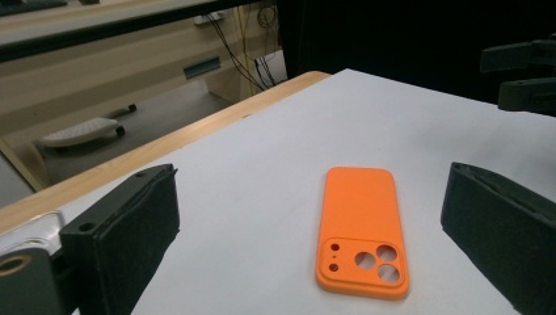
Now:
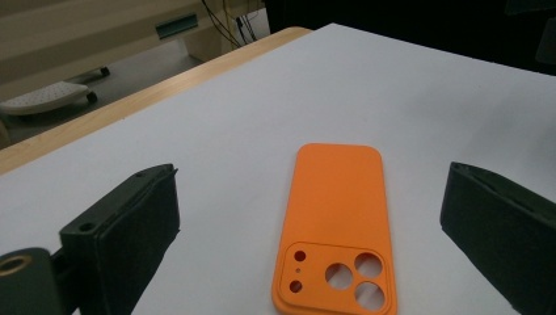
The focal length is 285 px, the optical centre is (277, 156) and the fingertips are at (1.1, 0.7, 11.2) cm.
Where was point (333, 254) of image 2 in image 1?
[360, 246]
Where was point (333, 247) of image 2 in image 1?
[359, 241]
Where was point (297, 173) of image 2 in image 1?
[327, 189]
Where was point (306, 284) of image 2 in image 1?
[341, 265]
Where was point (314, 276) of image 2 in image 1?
[346, 260]
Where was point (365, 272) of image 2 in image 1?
[385, 258]
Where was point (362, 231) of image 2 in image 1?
[381, 230]
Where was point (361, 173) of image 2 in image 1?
[378, 189]
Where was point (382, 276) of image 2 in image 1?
[397, 260]
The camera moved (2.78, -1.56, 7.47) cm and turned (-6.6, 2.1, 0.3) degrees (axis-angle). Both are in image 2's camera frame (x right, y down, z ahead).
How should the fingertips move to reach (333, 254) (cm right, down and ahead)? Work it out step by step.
Same point in image 1: (360, 246)
Lens distortion: small
Corrected for the turn = (360, 246) rotated by (6.6, -2.1, -0.3) degrees = (347, 210)
Disparity in y = 210 - 254 = -44 px
Pixels from centre = 210 - 156 = 54 px
Depth = (focal length * move down - pixels from centre * move ahead) / disparity = (285 * (-1.56) - 54 * 7.47) / (-44) = (-444.6 - 403.38) / (-44) = -847.98 / (-44) = 19.3 cm
Right of the camera = (x - centre x) * depth / focal length = (333 - 277) * 19.3 / 285 = 3.8 cm
Down from the camera = (y - centre y) * depth / focal length = (254 - 156) * 19.3 / 285 = 6.6 cm
From the fingertips = (right, down, depth) - fingertips = (3.8, 6.6, 19.3) - (1.1, 0.7, 11.2) = (2.7, 5.9, 8.1) cm
Between the fingers? no
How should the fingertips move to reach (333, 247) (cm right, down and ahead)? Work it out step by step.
Same point in image 1: (359, 241)
Lens distortion: small
Corrected for the turn = (359, 241) rotated by (6.6, -2.1, -0.3) degrees = (346, 205)
Disparity in y = 205 - 247 = -42 px
Pixels from centre = 205 - 156 = 49 px
Depth = (focal length * move down - pixels from centre * move ahead) / disparity = (285 * (-1.56) - 49 * 7.47) / (-42) = (-444.6 - 366.03) / (-42) = -810.63 / (-42) = 19.3 cm
Right of the camera = (x - centre x) * depth / focal length = (333 - 277) * 19.3 / 285 = 3.8 cm
Down from the camera = (y - centre y) * depth / focal length = (247 - 156) * 19.3 / 285 = 6.2 cm
From the fingertips = (right, down, depth) - fingertips = (3.8, 6.2, 19.3) - (1.1, 0.7, 11.2) = (2.7, 5.5, 8.1) cm
Between the fingers? no
